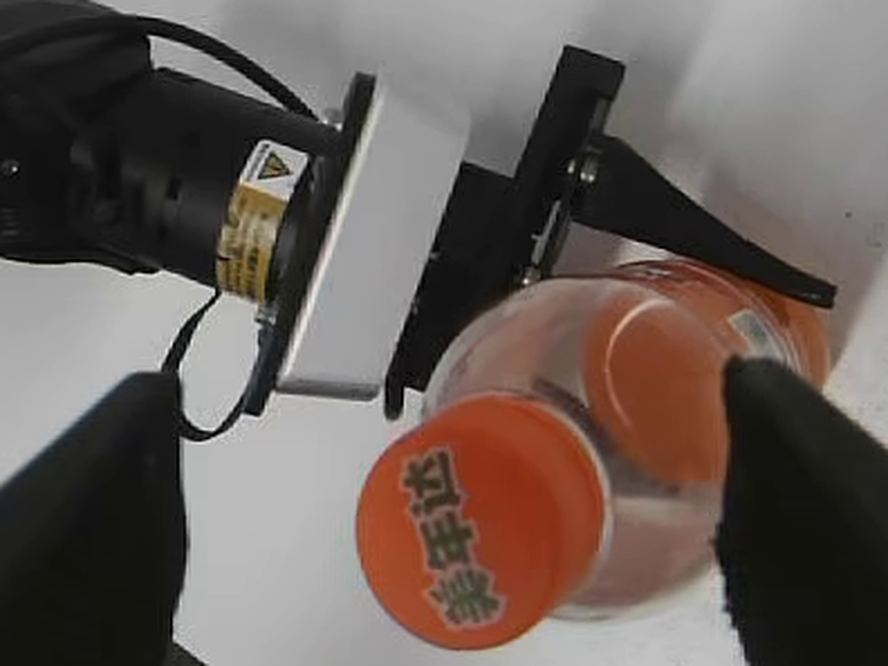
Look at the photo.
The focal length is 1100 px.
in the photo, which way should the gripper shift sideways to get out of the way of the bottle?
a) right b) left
b
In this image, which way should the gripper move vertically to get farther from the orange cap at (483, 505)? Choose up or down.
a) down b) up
b
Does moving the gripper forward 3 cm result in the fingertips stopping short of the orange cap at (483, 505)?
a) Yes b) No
b
